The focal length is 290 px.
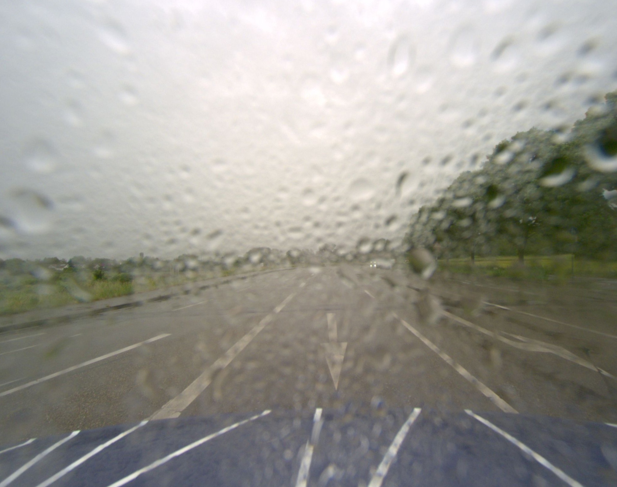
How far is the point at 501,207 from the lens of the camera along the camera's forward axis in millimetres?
23324

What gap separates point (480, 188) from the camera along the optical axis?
2574cm

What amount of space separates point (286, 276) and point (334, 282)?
1012cm

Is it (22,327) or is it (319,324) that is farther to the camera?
(22,327)

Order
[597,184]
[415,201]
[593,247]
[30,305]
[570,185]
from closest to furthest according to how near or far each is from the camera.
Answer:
1. [30,305]
2. [597,184]
3. [570,185]
4. [415,201]
5. [593,247]

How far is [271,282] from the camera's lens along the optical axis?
22.9 m

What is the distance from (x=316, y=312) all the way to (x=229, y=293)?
8986 mm

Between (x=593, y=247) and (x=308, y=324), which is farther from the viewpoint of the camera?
(x=593, y=247)

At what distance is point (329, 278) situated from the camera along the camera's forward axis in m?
24.0

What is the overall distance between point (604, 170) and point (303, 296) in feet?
56.2

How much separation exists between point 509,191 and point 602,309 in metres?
18.3

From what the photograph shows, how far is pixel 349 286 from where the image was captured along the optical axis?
56.0ft

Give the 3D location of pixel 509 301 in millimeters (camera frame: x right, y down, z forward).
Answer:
(7072, 2058, 9859)

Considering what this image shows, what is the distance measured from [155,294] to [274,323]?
11.0 meters

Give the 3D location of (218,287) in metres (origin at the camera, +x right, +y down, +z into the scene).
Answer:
(-6.63, 3.34, 21.54)

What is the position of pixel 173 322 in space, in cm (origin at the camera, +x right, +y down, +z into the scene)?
(-406, 240, 881)

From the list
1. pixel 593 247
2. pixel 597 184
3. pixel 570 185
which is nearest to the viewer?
pixel 597 184

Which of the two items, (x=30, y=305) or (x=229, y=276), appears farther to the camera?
(x=229, y=276)

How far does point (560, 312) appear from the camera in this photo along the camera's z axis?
7.70 meters

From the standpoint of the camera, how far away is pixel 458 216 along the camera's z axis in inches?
1297

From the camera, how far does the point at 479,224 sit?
31816 millimetres

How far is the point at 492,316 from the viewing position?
7.39 meters

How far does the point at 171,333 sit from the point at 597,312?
11.5 metres
